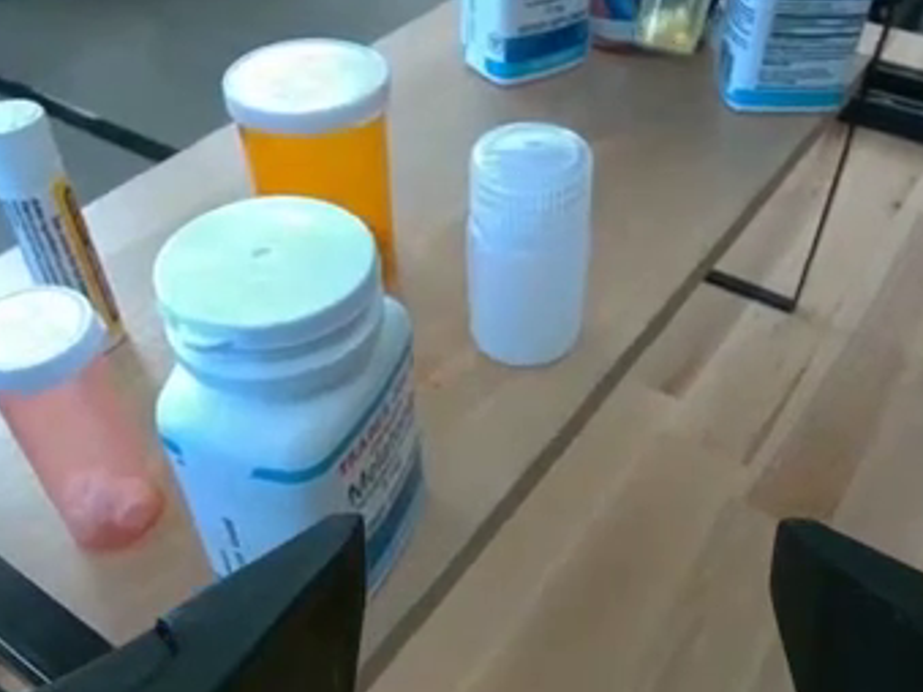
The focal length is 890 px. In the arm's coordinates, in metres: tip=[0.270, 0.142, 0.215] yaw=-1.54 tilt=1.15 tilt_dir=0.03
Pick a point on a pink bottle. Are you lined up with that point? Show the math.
Pink bottle: at (69, 415)
Spot straight below the gripper: below the picture
Error right in the picture ≈ -0.101 m
Error up in the picture ≈ 0.064 m
Picture right, in the arm's axes = (cos(yaw), sin(yaw)) = (cos(-1.54), sin(-1.54)) = (0.031, -1.000)
Picture up, in the arm's axes = (-sin(yaw), cos(yaw)) = (1.000, 0.031)
Move = error right * picture right + error up * picture up = -0.101 * (0.031, -1.000) + 0.064 * (1.000, 0.031) = (0.061, 0.103) m
Target = tip + move = (0.270, 0.142) + (0.061, 0.103) = (0.331, 0.245) m
Distance to move = sqrt(0.061^2 + 0.103^2) = 0.120 m
Lined up (within 0.02 m)? 0.120 >= 0.02, so no
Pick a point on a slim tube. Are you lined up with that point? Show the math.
Slim tube: at (34, 194)
Spot straight below the gripper: below the picture
Error right in the picture ≈ -0.129 m
Error up in the picture ≈ 0.129 m
Picture right, in the arm's axes = (cos(yaw), sin(yaw)) = (cos(-1.54), sin(-1.54)) = (0.031, -1.000)
Picture up, in the arm's axes = (-sin(yaw), cos(yaw)) = (1.000, 0.031)
Move = error right * picture right + error up * picture up = -0.129 * (0.031, -1.000) + 0.129 * (1.000, 0.031) = (0.125, 0.133) m
Target = tip + move = (0.270, 0.142) + (0.125, 0.133) = (0.395, 0.275) m
Distance to move = sqrt(0.125^2 + 0.133^2) = 0.183 m
Lined up (within 0.02 m)? 0.183 >= 0.02, so no
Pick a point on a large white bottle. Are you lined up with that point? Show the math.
Large white bottle: at (287, 382)
Spot straight below the gripper: below the picture
Error right in the picture ≈ -0.048 m
Error up in the picture ≈ 0.045 m
Picture right, in the arm's axes = (cos(yaw), sin(yaw)) = (cos(-1.54), sin(-1.54)) = (0.031, -1.000)
Picture up, in the arm's axes = (-sin(yaw), cos(yaw)) = (1.000, 0.031)
Move = error right * picture right + error up * picture up = -0.048 * (0.031, -1.000) + 0.045 * (1.000, 0.031) = (0.044, 0.049) m
Target = tip + move = (0.270, 0.142) + (0.044, 0.049) = (0.314, 0.191) m
Distance to move = sqrt(0.044^2 + 0.049^2) = 0.066 m
Lined up (within 0.02 m)? 0.066 >= 0.02, so no
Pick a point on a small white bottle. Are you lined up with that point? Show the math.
Small white bottle: at (529, 238)
Spot straight below the gripper: below the picture
Error right in the picture ≈ -0.004 m
Error up in the picture ≈ 0.127 m
Picture right, in the arm's axes = (cos(yaw), sin(yaw)) = (cos(-1.54), sin(-1.54)) = (0.031, -1.000)
Picture up, in the arm's axes = (-sin(yaw), cos(yaw)) = (1.000, 0.031)
Move = error right * picture right + error up * picture up = -0.004 * (0.031, -1.000) + 0.127 * (1.000, 0.031) = (0.127, 0.008) m
Target = tip + move = (0.270, 0.142) + (0.127, 0.008) = (0.397, 0.150) m
Distance to move = sqrt(0.127^2 + 0.008^2) = 0.127 m
Lined up (within 0.02 m)? 0.127 >= 0.02, so no
